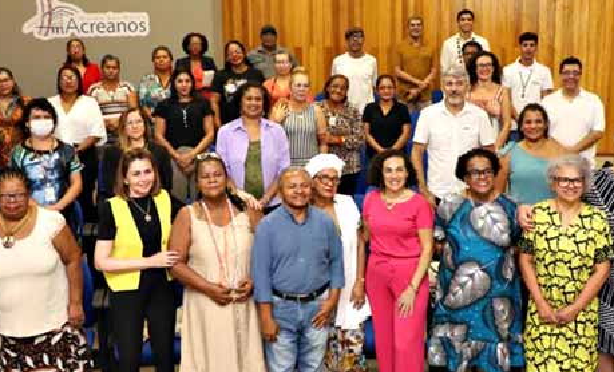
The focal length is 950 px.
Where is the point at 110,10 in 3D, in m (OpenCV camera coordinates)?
(-2.24, -2.01, 11.20)

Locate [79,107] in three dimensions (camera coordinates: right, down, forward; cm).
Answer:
(-170, -58, 734)

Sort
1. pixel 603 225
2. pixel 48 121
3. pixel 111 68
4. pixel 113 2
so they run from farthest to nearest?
pixel 113 2
pixel 111 68
pixel 48 121
pixel 603 225

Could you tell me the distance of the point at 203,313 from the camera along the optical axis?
16.4ft

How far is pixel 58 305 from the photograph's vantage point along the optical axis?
16.9 feet

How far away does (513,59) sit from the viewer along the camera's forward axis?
454 inches

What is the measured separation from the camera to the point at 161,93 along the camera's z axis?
818cm

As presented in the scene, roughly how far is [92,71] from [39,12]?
2.33 metres

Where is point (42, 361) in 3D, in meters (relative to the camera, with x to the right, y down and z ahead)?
(-1.42, 0.95, 5.20)

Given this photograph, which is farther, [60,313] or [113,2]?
[113,2]

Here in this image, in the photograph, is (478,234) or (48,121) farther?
(48,121)

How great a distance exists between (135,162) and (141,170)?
5 cm

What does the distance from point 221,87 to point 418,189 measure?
266 cm

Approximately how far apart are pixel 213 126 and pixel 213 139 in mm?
115

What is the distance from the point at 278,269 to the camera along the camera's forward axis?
16.0ft

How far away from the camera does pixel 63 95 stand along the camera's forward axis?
7338mm

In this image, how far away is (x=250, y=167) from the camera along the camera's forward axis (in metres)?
6.23

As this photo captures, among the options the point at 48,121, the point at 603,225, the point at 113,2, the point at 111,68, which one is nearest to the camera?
the point at 603,225

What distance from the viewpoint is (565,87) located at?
23.3 feet

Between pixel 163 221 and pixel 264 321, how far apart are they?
2.48ft

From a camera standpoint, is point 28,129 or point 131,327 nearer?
point 131,327

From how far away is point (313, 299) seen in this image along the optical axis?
4953 millimetres

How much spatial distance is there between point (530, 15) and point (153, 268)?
761 cm
